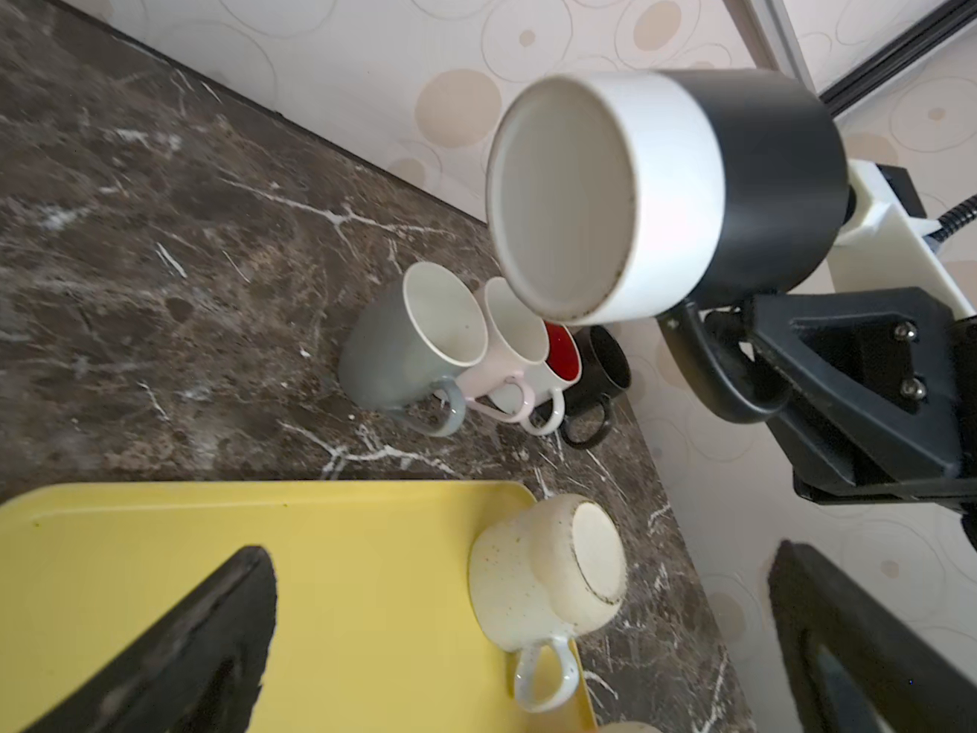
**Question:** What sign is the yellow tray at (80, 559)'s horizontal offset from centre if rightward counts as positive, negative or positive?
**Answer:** Negative

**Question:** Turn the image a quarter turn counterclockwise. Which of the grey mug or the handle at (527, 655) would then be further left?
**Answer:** The grey mug

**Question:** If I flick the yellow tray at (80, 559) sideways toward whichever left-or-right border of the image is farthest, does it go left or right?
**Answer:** Right

